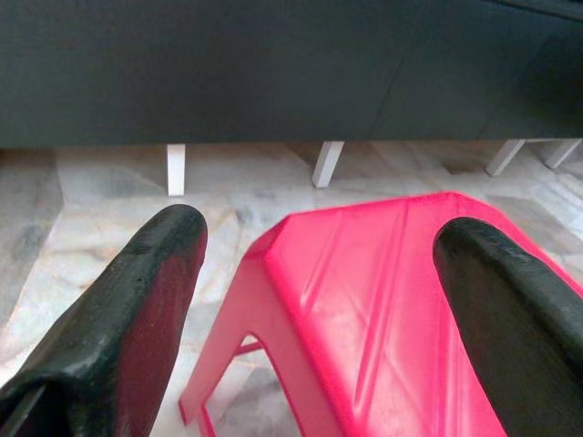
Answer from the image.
Which object lies further away from the lens, the surface at (338,404) or the surface at (467,350)?
The surface at (338,404)
Which object lies further away from the lens, the surface at (440,189) or the surface at (391,321)?
The surface at (440,189)
Which object lies further away from the lens, the surface at (27,230) or the surface at (567,220)?
The surface at (567,220)
does the surface at (127,204) exceed 50 centimetres in distance from the camera
Reply YES or NO.
YES
Give an estimate of the distance between the surface at (467,350) and the surface at (567,220). No need to be exact.
Roughly 150 centimetres
What's the 3D distance the surface at (391,321) to the surface at (27,230)? No need to be exact.
Roughly 80 centimetres
Roughly how far is the surface at (127,204) from the surface at (338,404) in the actual scene? No need to be exact.
Roughly 80 centimetres
